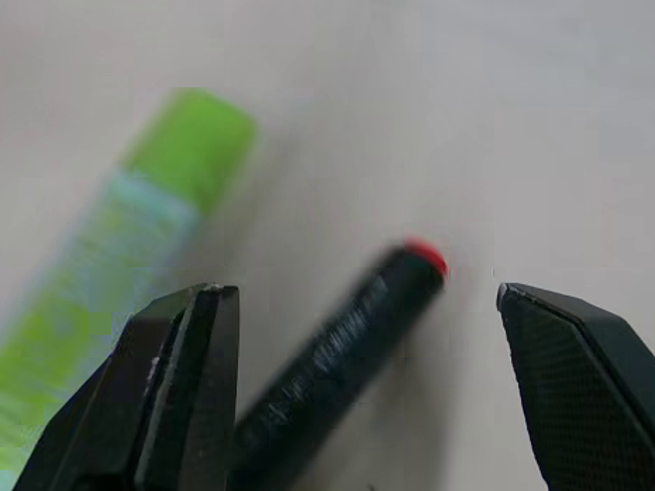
The camera is separated from point (x=44, y=346) by 4.8 inches.
The distance between the lens and point (x=106, y=310) is 5.0 inches.
The camera sees point (x=281, y=408) at a depth of 4.9 inches.
